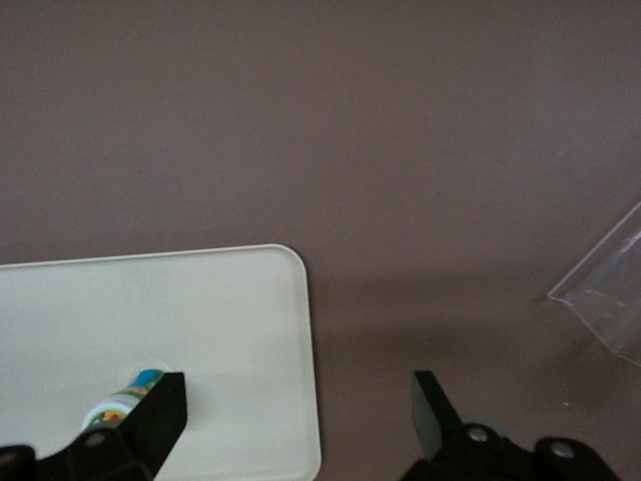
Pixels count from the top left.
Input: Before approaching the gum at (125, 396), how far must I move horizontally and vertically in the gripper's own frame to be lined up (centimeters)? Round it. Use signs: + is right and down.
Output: [-17, 11]
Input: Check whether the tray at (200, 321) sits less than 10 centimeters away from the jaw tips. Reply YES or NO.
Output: NO
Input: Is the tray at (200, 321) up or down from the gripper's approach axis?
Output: down
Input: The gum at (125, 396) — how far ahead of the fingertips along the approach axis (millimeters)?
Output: 170
